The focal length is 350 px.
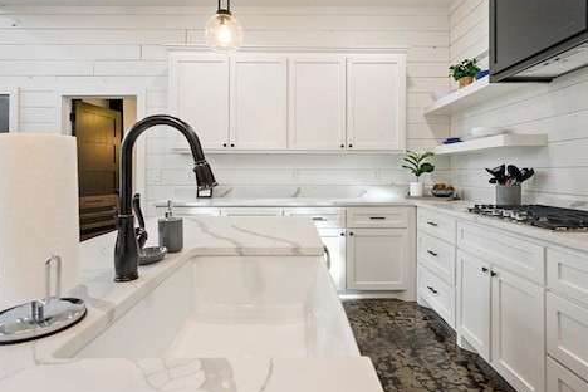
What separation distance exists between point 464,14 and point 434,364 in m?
3.07

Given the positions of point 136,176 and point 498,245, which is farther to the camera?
point 136,176

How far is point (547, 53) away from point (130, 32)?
3689 mm

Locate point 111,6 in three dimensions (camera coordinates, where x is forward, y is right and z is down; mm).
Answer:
(3566, -1921, -1992)

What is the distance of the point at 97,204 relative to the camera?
200 cm

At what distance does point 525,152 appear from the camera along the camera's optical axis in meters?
2.43

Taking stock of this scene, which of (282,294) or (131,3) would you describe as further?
(131,3)

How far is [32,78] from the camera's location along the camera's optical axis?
364 cm

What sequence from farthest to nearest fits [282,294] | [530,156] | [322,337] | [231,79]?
1. [231,79]
2. [530,156]
3. [282,294]
4. [322,337]

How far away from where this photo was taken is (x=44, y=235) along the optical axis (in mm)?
532

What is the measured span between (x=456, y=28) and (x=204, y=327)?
369 centimetres

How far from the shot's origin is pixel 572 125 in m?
2.02

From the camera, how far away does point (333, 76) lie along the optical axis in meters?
3.33

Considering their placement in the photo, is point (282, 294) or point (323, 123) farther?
point (323, 123)

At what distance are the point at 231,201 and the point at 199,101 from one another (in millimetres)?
1041

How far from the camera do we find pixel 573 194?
6.66 feet

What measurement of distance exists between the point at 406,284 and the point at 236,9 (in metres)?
3.20

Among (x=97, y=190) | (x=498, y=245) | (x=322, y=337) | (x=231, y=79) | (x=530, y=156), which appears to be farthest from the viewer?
(x=97, y=190)

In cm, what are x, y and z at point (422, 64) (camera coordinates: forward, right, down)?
(361, 136, -140)

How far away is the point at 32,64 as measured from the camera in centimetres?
363

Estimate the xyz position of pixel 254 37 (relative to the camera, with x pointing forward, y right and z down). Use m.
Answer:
(3.58, -0.42, -1.68)

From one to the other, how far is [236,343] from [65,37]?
405 centimetres

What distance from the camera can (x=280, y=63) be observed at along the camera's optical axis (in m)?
3.31
